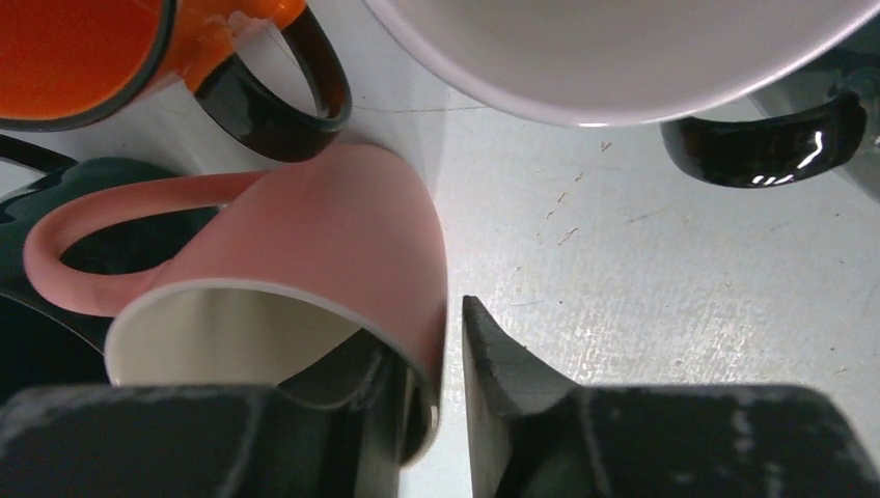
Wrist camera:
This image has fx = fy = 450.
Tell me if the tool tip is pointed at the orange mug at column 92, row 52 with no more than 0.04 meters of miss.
No
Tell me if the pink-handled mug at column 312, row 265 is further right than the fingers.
No
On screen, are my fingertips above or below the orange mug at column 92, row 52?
Below
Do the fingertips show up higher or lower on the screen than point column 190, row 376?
Higher
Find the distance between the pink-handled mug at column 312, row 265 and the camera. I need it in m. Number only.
0.096
